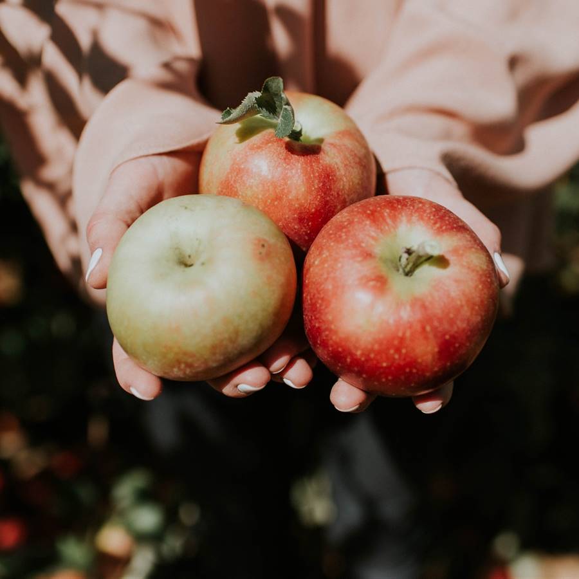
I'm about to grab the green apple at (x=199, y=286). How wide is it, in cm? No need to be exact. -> The breadth of the green apple at (x=199, y=286) is about 7 cm.
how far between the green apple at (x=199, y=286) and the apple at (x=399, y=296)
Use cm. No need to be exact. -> A string stretched from the green apple at (x=199, y=286) to the apple at (x=399, y=296) would measure 8 cm.
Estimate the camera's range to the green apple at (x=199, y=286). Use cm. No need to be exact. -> The distance from the camera to the green apple at (x=199, y=286) is 37 cm.
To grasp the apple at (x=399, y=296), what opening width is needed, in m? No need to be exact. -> The width of the apple at (x=399, y=296) is 0.07 m.
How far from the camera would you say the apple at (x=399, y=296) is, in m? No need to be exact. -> The z-distance from the camera to the apple at (x=399, y=296) is 0.38 m.
